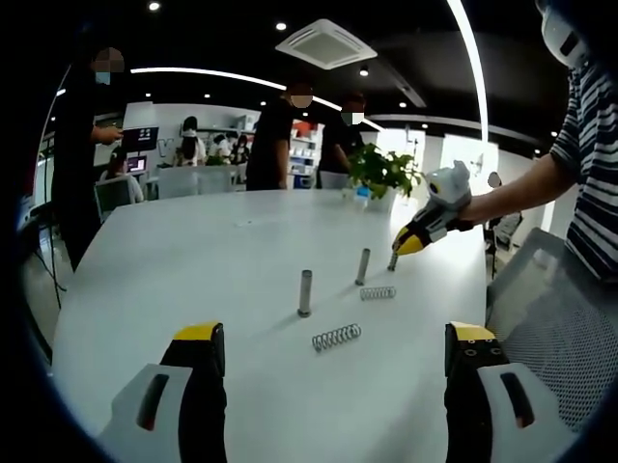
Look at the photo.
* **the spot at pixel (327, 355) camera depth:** 17.7 cm
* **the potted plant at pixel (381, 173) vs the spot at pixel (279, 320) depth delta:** 68.2 cm
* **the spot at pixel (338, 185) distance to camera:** 159.8 cm
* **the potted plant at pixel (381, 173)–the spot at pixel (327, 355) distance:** 87.3 cm
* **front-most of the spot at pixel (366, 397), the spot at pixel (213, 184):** The spot at pixel (366, 397)
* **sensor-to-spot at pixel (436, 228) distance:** 31.5 cm
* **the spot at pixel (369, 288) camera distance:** 29.8 cm
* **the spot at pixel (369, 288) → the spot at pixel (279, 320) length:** 14.6 cm
